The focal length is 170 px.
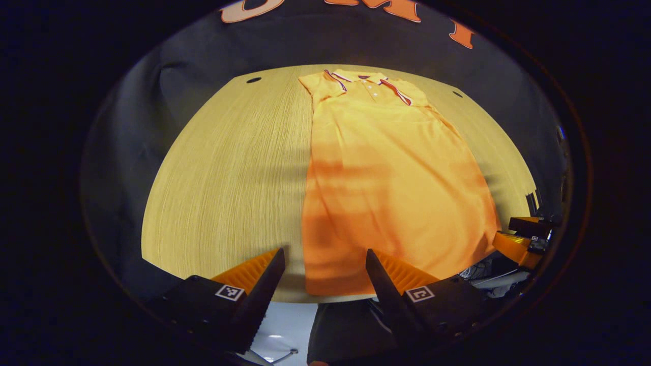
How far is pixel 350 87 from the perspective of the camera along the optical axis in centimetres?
32.9

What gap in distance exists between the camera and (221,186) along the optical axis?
0.185m

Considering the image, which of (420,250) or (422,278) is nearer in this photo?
(422,278)

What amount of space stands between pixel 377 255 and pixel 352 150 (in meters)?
0.147

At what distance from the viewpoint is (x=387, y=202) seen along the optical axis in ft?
0.545

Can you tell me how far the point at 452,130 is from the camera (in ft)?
0.778

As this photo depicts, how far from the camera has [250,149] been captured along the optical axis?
0.220 meters

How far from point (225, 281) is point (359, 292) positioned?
11.9cm

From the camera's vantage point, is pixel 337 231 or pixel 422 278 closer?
pixel 422 278

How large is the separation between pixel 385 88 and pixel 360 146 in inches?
11.08

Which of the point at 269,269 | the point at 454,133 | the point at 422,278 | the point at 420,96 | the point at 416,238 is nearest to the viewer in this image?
the point at 422,278

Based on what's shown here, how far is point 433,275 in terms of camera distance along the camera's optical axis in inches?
4.72

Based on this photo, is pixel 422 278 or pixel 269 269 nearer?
pixel 422 278

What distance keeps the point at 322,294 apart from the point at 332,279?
0.020 metres

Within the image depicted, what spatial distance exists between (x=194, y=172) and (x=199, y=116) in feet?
0.833

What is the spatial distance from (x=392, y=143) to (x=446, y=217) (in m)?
0.138

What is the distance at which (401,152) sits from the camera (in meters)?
0.205

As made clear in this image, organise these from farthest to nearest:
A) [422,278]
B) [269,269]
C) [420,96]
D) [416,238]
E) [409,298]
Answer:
[420,96]
[416,238]
[269,269]
[422,278]
[409,298]

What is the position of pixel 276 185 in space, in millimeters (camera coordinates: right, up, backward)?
(-58, 2, -186)

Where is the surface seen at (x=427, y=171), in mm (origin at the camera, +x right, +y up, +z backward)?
(136, 23, -186)

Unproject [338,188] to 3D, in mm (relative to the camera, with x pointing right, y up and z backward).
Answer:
(15, -3, -178)

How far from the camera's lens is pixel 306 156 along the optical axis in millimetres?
210

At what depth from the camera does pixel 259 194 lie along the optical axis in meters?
0.179
